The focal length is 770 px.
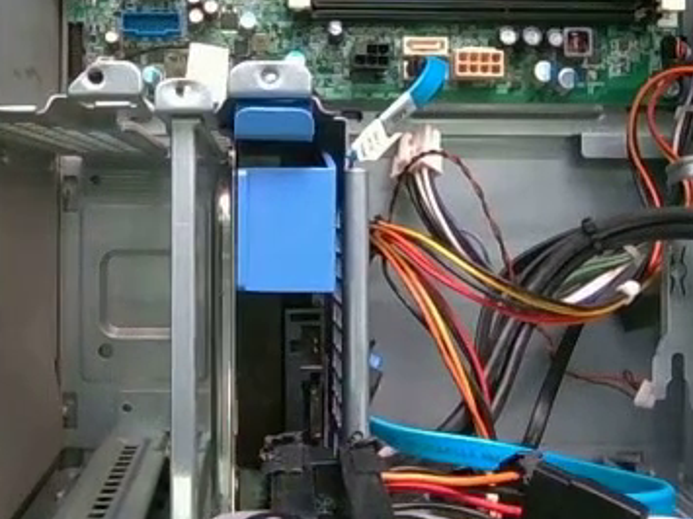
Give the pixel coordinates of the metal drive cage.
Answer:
[198,301]

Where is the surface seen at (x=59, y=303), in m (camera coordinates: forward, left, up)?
(0.305, 0.116, -0.018)

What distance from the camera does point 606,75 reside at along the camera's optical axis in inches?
12.43

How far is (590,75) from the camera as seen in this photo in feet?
1.033

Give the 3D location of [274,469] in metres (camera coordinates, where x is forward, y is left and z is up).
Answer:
(0.156, 0.015, -0.041)

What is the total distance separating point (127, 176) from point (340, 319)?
0.165m

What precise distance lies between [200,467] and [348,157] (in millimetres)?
79

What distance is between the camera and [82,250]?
309mm

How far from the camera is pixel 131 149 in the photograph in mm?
270

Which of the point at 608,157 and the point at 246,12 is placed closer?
the point at 246,12

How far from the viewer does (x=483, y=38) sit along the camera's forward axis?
0.306 m

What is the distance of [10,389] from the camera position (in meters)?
0.231

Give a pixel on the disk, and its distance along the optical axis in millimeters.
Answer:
(285,225), 163 millimeters

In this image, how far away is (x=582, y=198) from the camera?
0.329m

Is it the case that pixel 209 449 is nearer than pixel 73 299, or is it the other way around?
pixel 209 449

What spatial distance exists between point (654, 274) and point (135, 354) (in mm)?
200

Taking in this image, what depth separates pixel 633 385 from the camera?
1.112ft

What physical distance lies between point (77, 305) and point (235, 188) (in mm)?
175
